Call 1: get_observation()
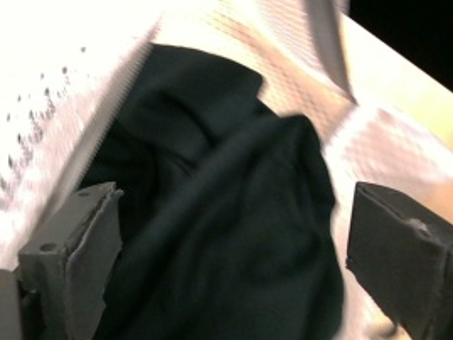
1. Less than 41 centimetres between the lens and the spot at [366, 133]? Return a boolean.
true
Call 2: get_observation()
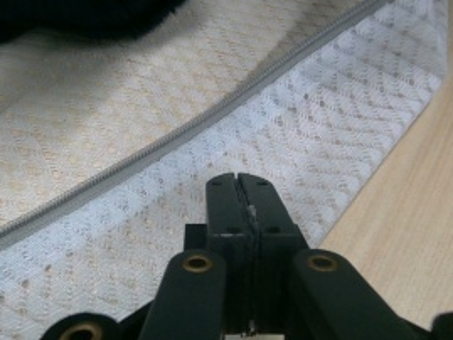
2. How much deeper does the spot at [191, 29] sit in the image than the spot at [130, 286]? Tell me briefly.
It's 5.0 centimetres farther away.
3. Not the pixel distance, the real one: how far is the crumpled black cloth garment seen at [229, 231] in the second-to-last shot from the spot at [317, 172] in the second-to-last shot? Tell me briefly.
Just about 7.8 centimetres.
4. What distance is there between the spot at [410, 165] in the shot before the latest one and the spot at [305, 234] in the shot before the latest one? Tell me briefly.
About 11.8 centimetres apart.
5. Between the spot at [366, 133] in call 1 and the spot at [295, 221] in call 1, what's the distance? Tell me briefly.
About 10.3 centimetres apart.
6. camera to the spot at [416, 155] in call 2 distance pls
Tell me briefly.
About 13.4 centimetres from the camera.
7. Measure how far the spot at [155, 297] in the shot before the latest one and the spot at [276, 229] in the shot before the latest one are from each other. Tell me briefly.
About 8.5 centimetres, straight-line.
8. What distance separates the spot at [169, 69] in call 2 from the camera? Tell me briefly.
I'd say 13.9 centimetres.
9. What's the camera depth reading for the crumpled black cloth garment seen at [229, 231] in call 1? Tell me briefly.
Depth: 21.9 centimetres.
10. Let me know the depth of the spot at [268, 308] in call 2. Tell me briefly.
About 7.5 centimetres from the camera.
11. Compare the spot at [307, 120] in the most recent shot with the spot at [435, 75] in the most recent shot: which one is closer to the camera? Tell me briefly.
It's the spot at [307, 120] in the most recent shot.
